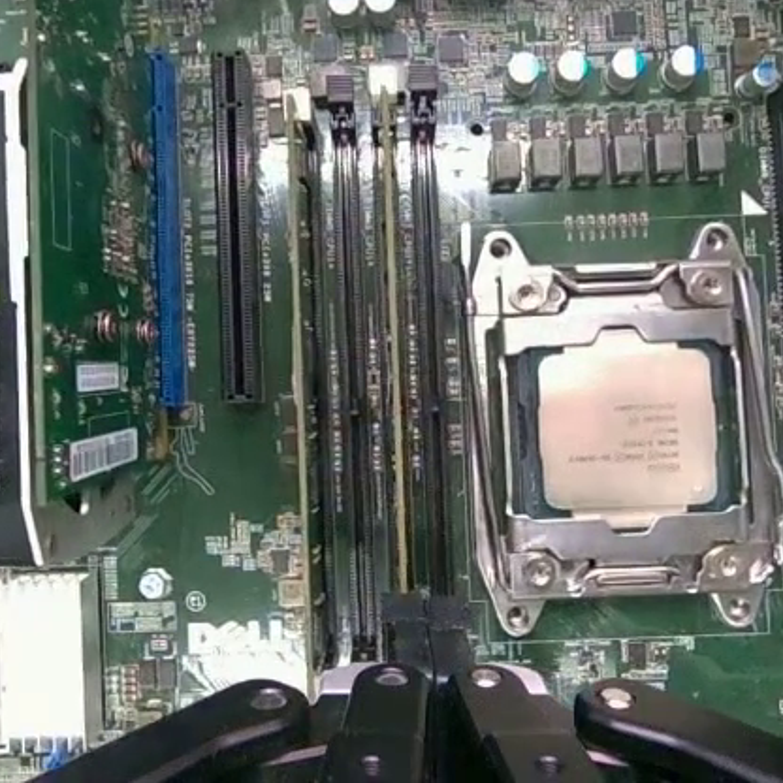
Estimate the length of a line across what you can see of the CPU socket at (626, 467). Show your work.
Actual size ~ 8.2 cm
Edges: (618, 263), (631, 593)
Size in pixels = sqrt((631 - 618)**2 + (593 - 263)**2) = 330 px
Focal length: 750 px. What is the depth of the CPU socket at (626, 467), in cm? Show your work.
Distance = focal length * actual size / size in pixels = 750 * 8.2 / 330 = 18.6 cm
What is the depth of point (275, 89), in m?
0.20
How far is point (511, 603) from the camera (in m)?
0.19
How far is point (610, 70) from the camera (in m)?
0.19
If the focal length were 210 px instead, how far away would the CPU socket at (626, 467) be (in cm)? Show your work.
Distance = focal length * actual size / size in pixels = 210 * 8.2 / 330 = 5.2 cm
